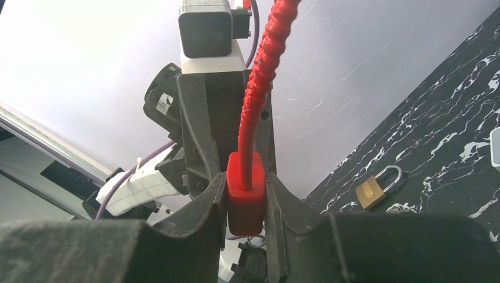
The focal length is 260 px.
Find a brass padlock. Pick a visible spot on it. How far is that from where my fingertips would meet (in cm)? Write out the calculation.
Where the fingertips would meet: pixel (247, 176), depth: about 14.9 cm
Brass padlock: pixel (370, 193), depth: about 50.2 cm
Ahead = object depth - fingertip depth = 50.2 - 14.9 = 35.3 cm
Right of the fingertips: about 23.9 cm
Down from the fingertips: about 7.8 cm
Distance = sqrt(ahead^2 + right^2 + down^2) = sqrt(35.3^2 + 23.9^2 + 7.8^2) = 43.3 cm
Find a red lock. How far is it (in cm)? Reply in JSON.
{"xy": [245, 200], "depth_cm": 11.7}
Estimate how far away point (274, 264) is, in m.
0.095
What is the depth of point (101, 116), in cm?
73.4
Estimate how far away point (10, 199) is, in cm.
256.6
